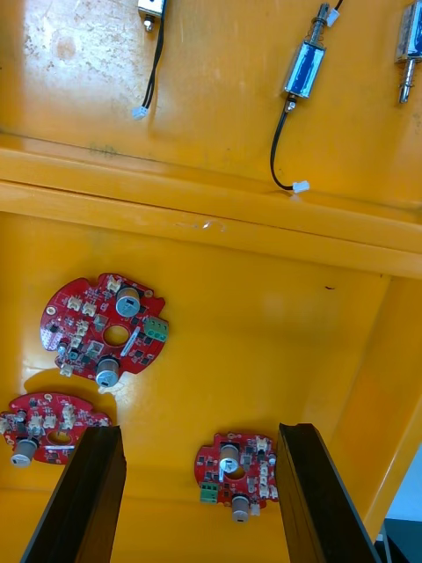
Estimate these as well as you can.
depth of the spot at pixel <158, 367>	28 cm.
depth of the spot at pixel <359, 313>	27 cm.
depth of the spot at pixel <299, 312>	27 cm.
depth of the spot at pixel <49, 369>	28 cm.
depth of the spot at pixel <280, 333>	28 cm.
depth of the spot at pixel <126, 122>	22 cm.
